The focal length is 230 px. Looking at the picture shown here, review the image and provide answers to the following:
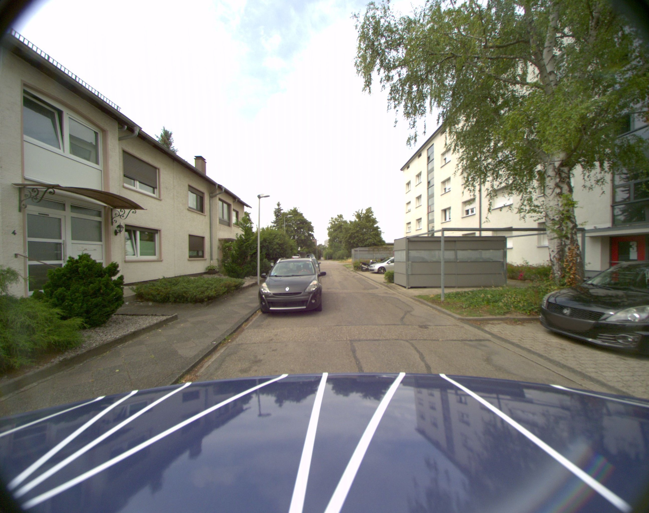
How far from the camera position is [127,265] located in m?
8.55

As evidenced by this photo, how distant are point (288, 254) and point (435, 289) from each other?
61.9ft

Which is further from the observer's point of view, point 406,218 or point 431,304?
point 406,218

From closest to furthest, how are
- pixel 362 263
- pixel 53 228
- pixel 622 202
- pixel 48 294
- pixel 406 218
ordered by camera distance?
pixel 48 294
pixel 53 228
pixel 622 202
pixel 362 263
pixel 406 218

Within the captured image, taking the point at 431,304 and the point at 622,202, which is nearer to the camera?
the point at 431,304

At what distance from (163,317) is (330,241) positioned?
52081 mm

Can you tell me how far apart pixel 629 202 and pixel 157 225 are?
19356 millimetres

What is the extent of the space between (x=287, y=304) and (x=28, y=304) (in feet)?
13.6

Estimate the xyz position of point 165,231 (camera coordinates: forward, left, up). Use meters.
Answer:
(10.66, 7.52, 1.29)

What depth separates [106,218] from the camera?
7.04 m

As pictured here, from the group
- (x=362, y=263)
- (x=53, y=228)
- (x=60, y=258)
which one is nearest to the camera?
(x=60, y=258)

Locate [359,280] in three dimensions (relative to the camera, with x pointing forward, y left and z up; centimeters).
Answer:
(1551, -232, -146)

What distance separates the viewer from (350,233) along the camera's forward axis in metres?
28.3

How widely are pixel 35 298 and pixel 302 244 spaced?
1682 inches

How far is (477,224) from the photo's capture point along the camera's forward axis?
57.3ft

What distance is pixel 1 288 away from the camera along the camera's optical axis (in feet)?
9.33

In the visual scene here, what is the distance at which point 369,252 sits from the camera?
25.8 m

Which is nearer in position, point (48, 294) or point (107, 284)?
point (48, 294)

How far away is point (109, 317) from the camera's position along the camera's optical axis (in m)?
4.10

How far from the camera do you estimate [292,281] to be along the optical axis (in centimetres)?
623

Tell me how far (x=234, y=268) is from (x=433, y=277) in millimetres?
9903

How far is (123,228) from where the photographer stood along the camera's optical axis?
8524mm

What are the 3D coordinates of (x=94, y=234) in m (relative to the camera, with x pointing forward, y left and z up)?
(7.08, 7.19, 0.76)
